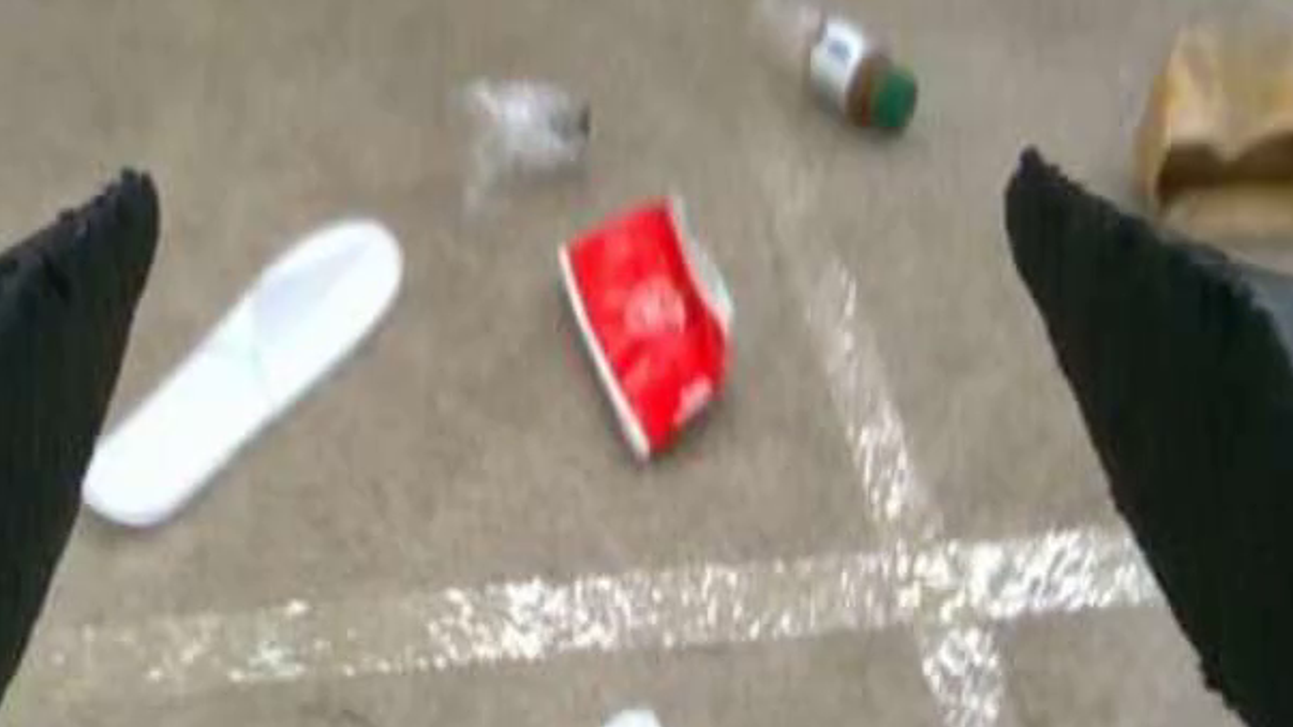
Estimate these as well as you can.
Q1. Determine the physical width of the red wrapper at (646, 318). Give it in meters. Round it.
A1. 0.10

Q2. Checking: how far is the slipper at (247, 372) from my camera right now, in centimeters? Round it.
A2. 76

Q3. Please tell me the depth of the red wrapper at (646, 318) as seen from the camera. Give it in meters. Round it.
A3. 0.73

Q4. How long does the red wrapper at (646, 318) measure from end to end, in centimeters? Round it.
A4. 15

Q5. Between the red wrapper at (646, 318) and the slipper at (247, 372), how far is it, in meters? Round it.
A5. 0.29

